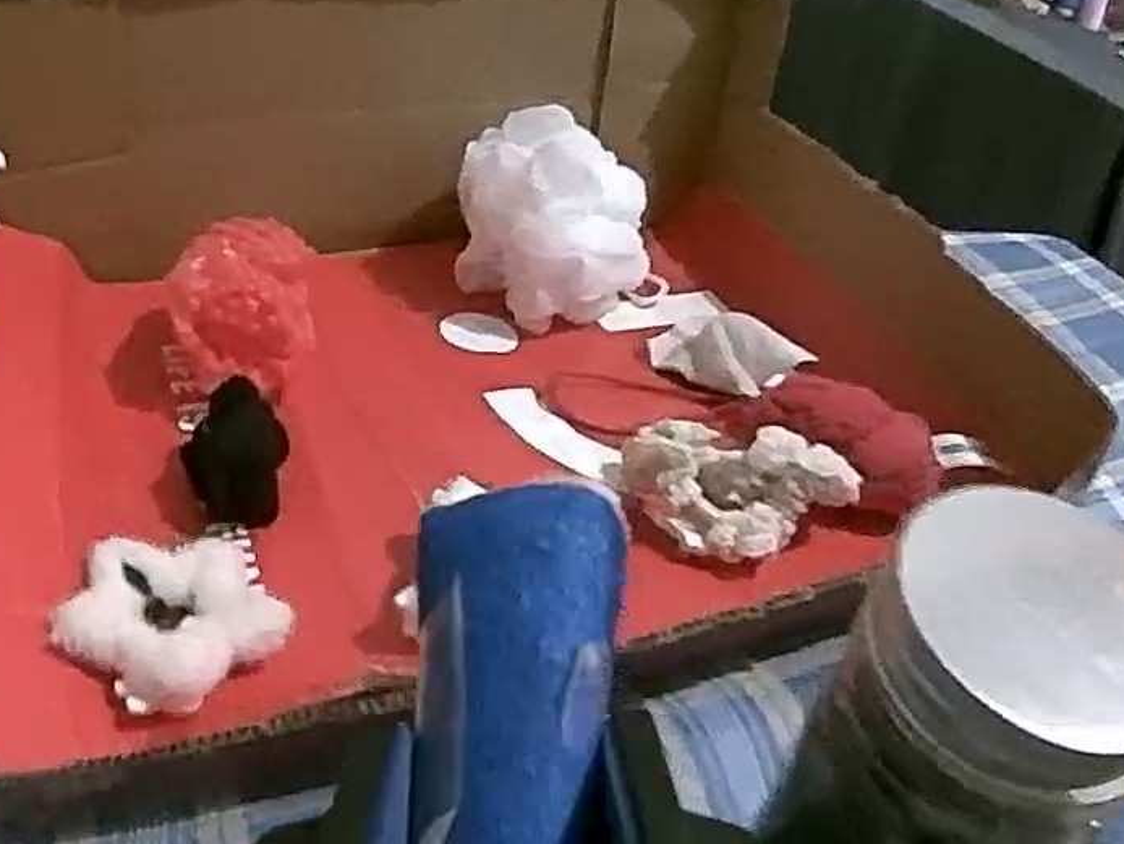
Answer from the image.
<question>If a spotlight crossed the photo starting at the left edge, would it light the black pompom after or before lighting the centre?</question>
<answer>Before</answer>
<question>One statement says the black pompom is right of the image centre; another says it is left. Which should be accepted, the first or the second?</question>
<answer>The second</answer>
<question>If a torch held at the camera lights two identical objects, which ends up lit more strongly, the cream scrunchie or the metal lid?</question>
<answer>The metal lid</answer>
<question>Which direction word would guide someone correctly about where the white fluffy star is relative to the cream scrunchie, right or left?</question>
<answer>Left</answer>
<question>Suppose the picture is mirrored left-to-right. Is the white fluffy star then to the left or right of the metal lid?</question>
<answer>Right</answer>
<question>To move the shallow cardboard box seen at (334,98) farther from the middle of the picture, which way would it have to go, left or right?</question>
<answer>Left</answer>
